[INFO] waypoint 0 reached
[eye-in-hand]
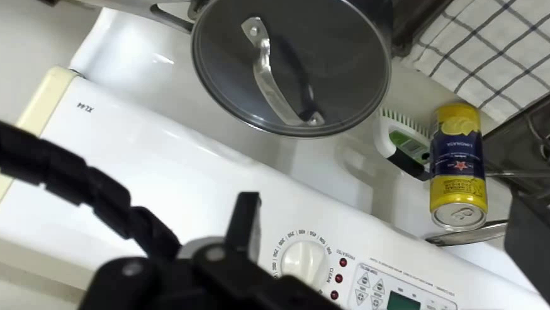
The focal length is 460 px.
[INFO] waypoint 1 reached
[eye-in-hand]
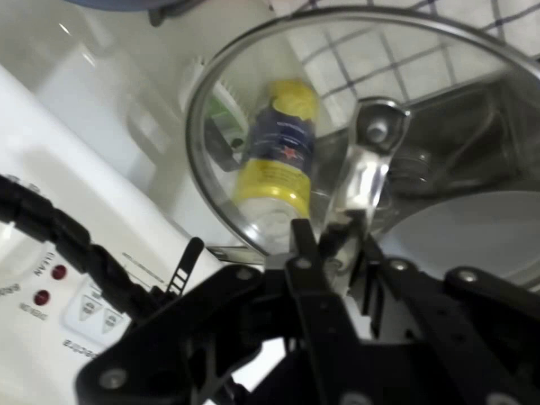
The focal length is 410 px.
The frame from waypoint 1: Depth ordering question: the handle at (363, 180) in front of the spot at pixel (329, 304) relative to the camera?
Nope.
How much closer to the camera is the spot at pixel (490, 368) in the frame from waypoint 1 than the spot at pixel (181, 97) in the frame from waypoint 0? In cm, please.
47.7 centimetres.
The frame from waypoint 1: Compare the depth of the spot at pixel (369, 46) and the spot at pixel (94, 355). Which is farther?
The spot at pixel (369, 46).
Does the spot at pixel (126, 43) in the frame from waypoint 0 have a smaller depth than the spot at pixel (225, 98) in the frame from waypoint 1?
Nope.
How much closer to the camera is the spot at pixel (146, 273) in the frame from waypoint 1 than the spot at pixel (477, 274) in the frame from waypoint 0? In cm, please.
25.2 centimetres.
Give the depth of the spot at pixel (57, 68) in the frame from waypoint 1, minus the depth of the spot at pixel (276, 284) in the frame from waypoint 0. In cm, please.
23.5 centimetres.
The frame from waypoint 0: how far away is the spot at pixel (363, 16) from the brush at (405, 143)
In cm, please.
25.8 centimetres.
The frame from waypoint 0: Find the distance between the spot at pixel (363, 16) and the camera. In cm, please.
33.0 centimetres.
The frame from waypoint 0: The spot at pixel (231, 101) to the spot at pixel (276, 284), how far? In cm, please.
33.8 centimetres.
